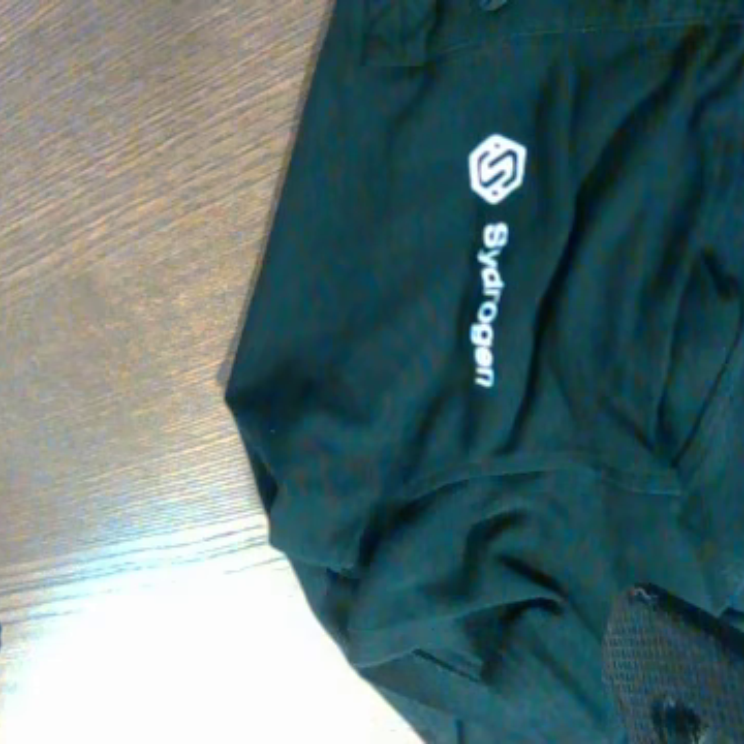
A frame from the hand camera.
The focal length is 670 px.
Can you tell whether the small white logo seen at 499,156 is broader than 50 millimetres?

No.

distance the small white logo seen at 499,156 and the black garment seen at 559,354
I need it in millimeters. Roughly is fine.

About 76 millimetres.

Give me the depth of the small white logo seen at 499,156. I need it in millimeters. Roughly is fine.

Around 245 millimetres.

